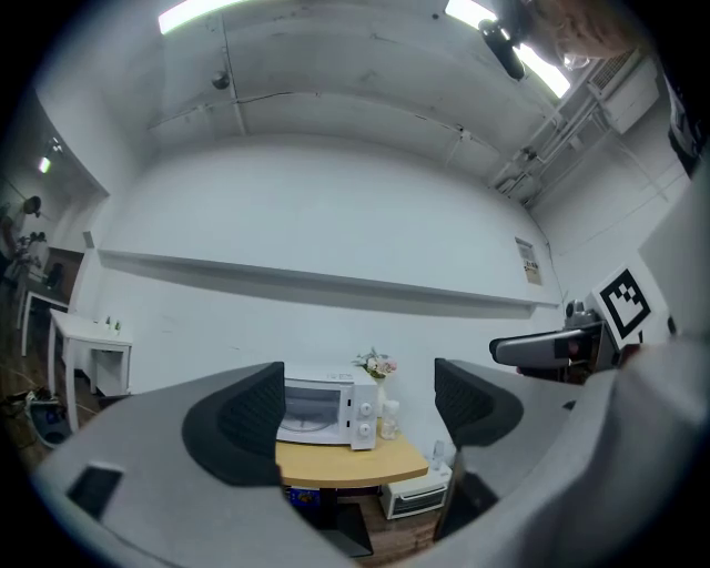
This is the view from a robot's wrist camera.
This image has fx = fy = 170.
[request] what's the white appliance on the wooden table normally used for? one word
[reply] Heating
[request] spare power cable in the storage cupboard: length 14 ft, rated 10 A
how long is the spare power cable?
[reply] 14 ft
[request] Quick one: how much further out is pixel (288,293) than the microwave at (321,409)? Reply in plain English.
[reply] Around 40.2 centimetres deeper.
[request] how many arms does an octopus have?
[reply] An octopus has eight arms.
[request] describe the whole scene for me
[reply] A fisheye view of a white-walled room with a high ceiling and bright strip lights, framed by two grey and black gripper jaws. Between the jaws is a wooden-topped table with a white appliance and some flowers on it. There's a white table off to the left and a black-and-white square marker on the right.
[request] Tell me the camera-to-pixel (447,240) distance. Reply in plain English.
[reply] Maybe 121.0 centimetres.
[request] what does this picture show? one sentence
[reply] A wide-angle view past an open gripper toward a small table with a microwave and flowers against a white wall.
